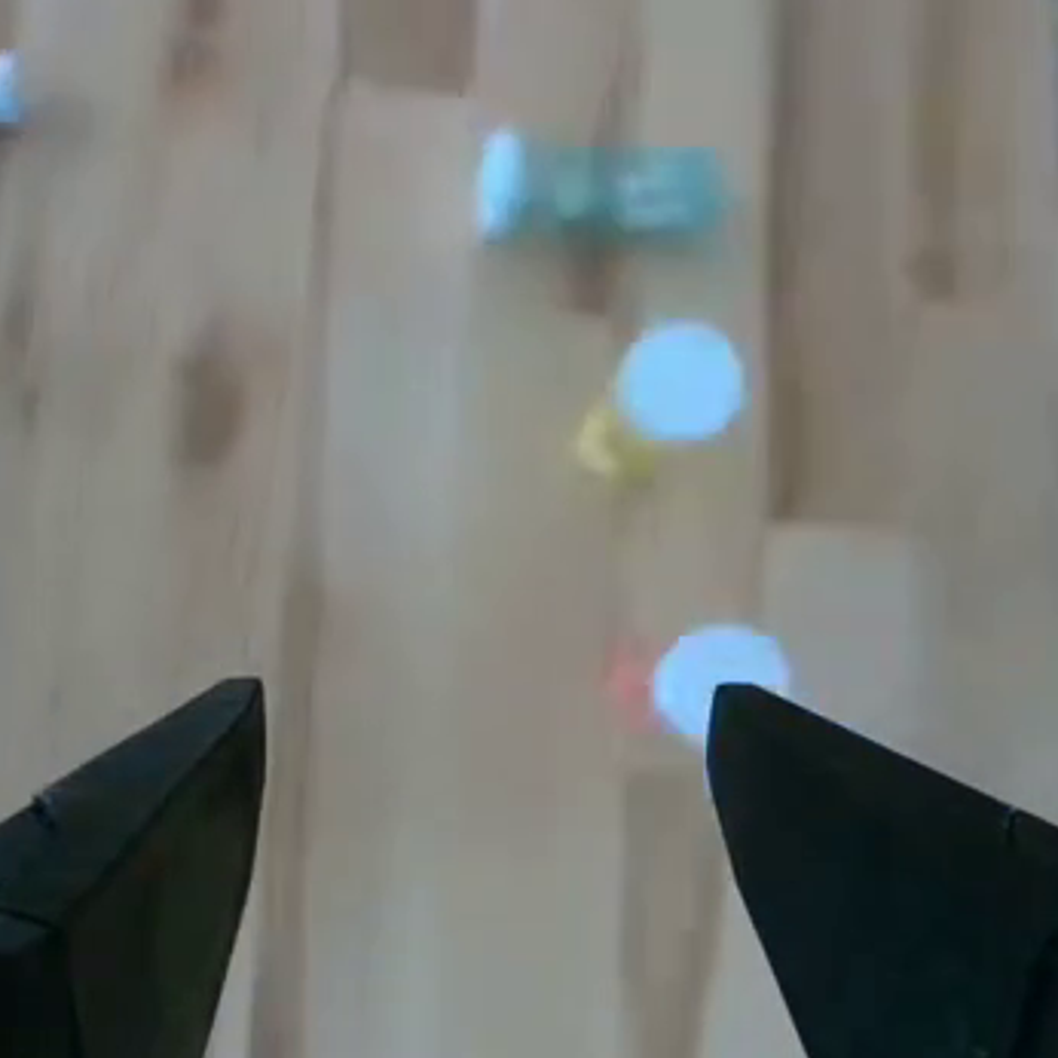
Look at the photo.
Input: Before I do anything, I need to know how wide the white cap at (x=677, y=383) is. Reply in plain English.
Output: From the image, the width of the white cap at (x=677, y=383) is estimated at 0.03 m.
